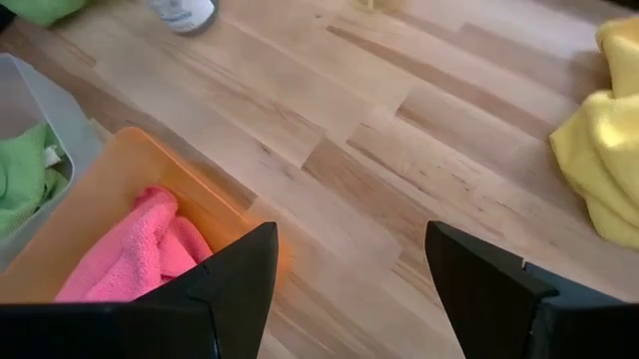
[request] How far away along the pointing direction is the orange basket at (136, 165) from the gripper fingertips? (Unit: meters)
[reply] 0.194 meters
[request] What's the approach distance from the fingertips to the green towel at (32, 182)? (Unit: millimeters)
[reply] 199 millimeters
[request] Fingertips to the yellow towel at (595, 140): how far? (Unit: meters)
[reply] 0.219 meters
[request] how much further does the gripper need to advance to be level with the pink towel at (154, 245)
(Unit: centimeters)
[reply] 12.8 centimeters
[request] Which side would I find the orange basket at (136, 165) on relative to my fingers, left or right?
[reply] left
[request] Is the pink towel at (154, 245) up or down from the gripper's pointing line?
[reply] down
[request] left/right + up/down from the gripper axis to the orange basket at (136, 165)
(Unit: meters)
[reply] left 0.190 meters; down 0.037 meters
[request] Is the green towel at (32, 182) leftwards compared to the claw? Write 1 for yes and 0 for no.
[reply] 1
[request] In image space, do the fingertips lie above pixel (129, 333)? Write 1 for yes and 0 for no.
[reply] 1
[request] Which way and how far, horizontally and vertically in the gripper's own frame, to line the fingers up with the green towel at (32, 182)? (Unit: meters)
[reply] left 0.299 meters; down 0.057 meters
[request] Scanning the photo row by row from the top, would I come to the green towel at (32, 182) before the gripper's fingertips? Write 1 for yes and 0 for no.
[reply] 1
